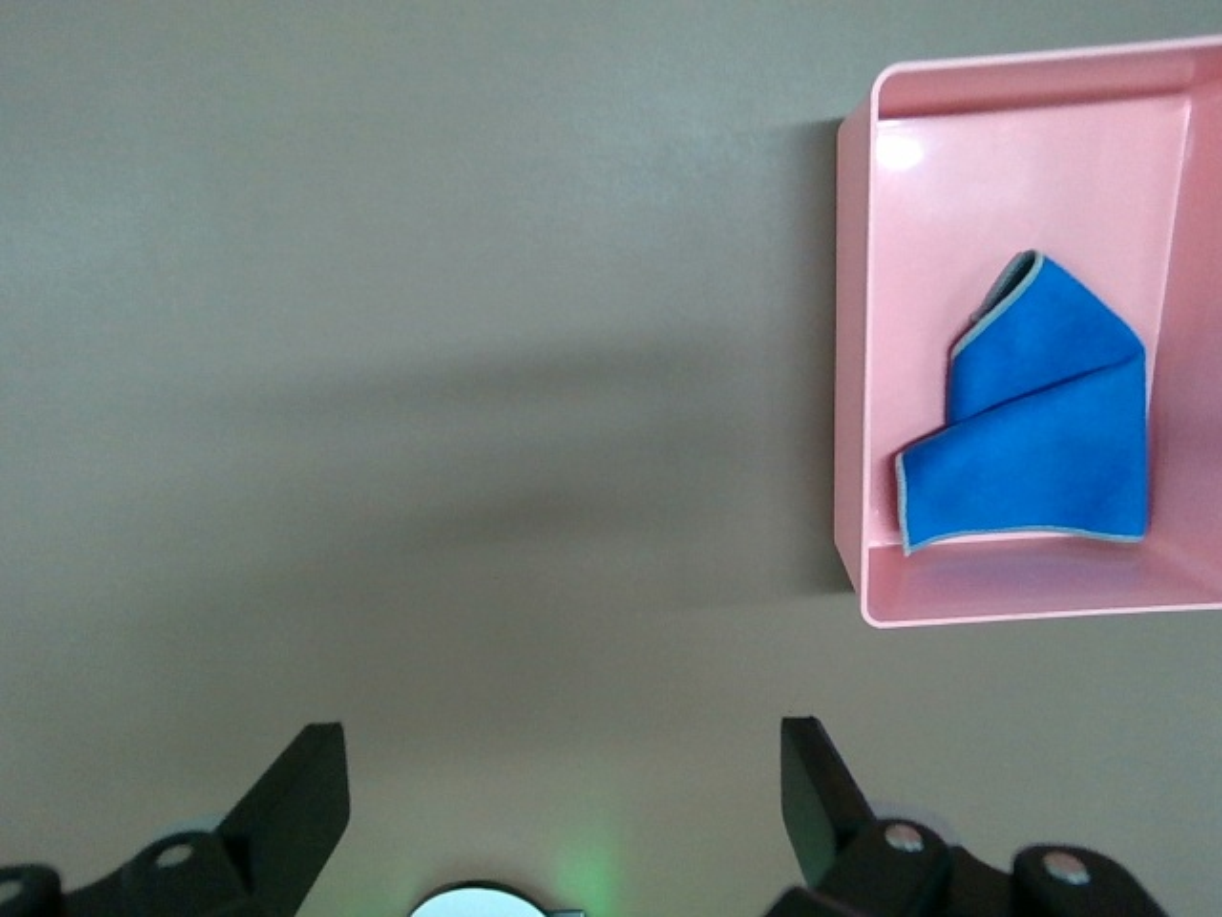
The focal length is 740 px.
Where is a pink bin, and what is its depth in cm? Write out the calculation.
Position in the image: (1079, 157)
Endpoints: (1028, 54), (1028, 616)
Apparent size = 616 - 54 = 562 px
True size ≈ 32.3 cm
Depth = focal length * true size / apparent size = 740 * 32.3 / 562 = 42.5 cm
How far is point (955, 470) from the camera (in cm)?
50.7
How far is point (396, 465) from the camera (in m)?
0.54
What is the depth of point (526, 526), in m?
0.56
